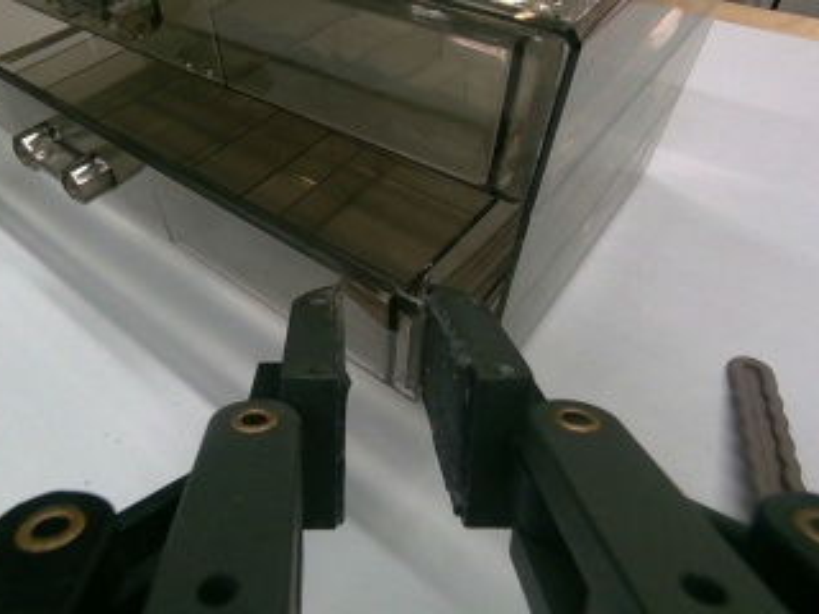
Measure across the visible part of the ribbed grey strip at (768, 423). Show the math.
Real size ≈ 1.4 cm
Edges: (734, 432), (787, 419)
Size in pixels = sqrt((787 - 734)^2 + (432 - 419)^2) = 55 px
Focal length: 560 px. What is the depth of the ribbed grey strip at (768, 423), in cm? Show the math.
Depth = focal length * real size / size in pixels = 560 * 1.4 / 55 = 14.3 cm
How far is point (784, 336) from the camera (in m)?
0.164
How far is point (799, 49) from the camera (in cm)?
26.9
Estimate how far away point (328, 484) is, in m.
0.074
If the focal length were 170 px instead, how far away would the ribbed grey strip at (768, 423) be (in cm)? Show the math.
Depth = focal length * real size / size in pixels = 170 * 1.4 / 55 = 4.3 cm
